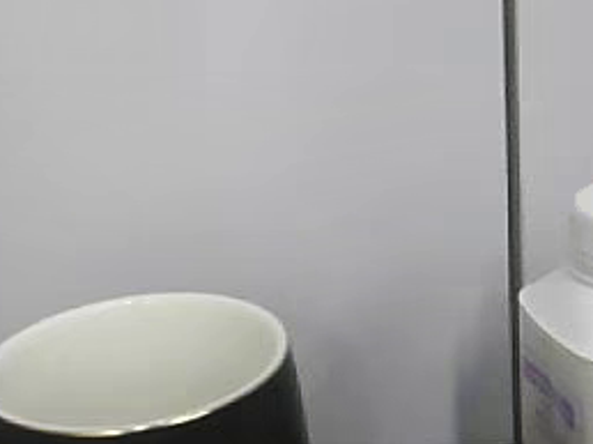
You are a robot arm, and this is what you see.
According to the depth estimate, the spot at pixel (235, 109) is 14.0 inches from the camera.
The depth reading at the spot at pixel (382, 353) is 15.1 inches.
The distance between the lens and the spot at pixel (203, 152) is 14.2 inches.
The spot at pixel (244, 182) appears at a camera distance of 14.3 inches.
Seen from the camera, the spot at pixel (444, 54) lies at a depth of 14.1 inches.
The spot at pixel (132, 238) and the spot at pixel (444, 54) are 4.5 inches apart.
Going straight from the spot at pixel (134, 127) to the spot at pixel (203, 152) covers 0.9 inches.
